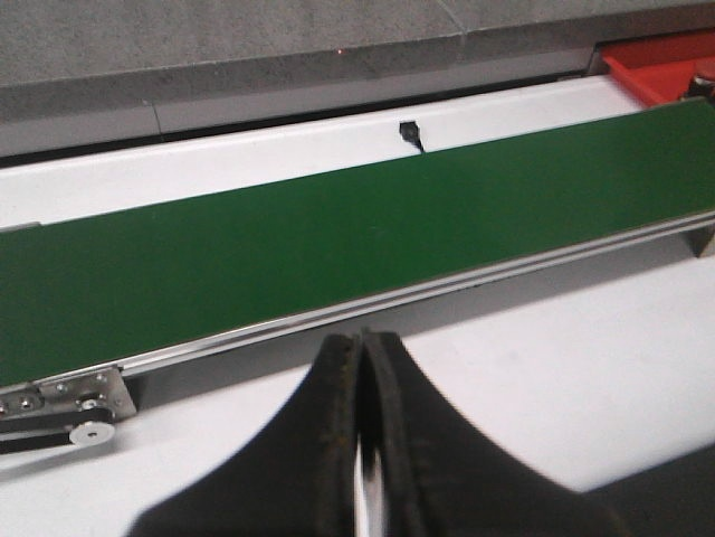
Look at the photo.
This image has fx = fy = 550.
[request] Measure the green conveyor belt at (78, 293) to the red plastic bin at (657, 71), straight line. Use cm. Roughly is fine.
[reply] 79 cm
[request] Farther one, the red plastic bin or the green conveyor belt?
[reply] the red plastic bin
